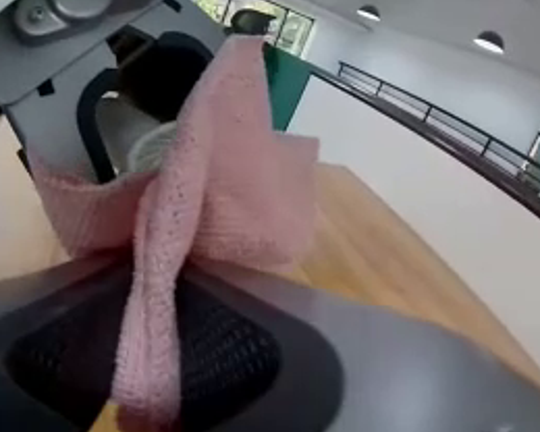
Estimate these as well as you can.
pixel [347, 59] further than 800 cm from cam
no
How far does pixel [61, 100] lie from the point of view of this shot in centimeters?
9.1 cm
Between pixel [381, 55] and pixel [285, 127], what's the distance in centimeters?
582.4 cm
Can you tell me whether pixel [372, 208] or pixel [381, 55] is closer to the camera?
pixel [372, 208]
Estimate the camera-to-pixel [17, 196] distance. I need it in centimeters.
35.9 cm
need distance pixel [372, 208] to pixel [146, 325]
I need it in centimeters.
88.3 cm
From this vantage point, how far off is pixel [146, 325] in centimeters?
9.5 cm
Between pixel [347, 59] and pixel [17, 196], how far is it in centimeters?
721.7 cm
